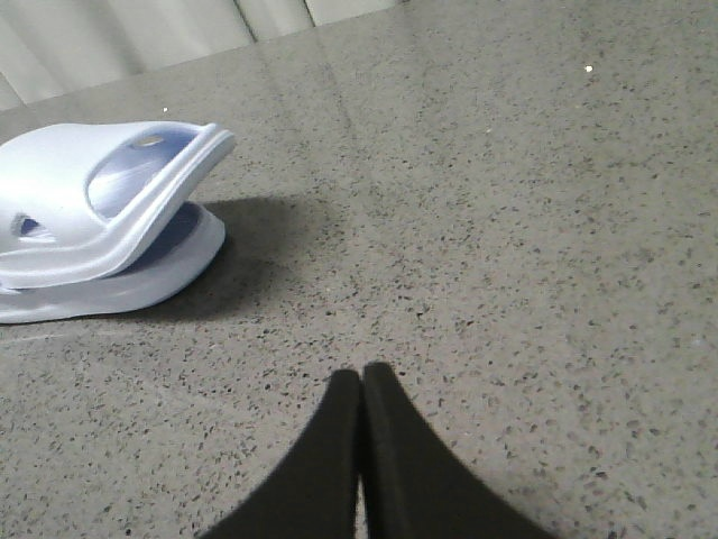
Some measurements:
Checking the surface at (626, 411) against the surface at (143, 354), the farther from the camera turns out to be the surface at (143, 354).
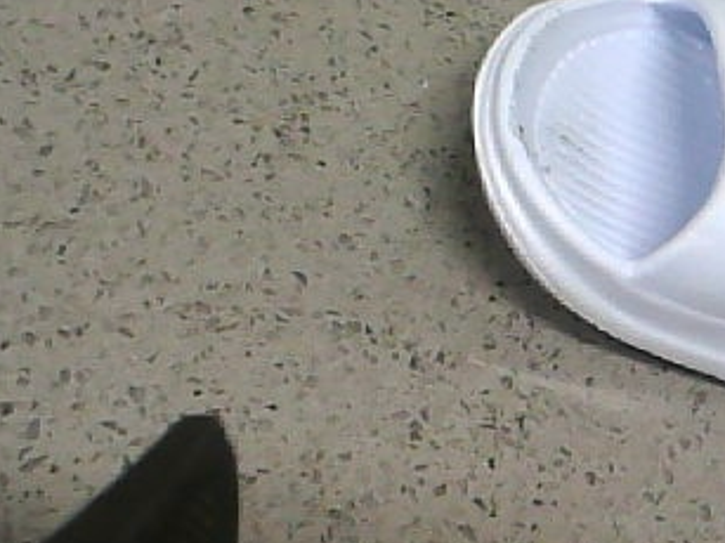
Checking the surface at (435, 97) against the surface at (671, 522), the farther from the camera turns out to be the surface at (435, 97).
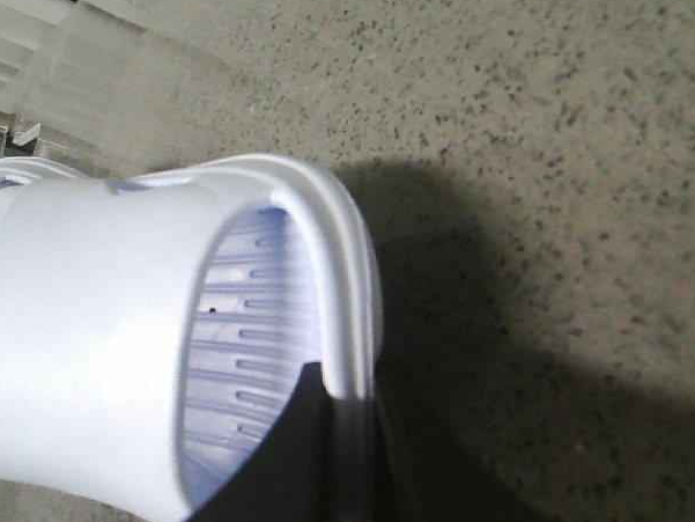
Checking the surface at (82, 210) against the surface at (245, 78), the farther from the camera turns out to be the surface at (245, 78).
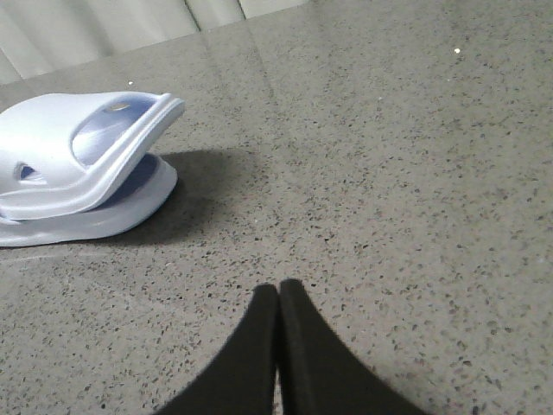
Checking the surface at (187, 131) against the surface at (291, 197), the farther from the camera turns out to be the surface at (187, 131).
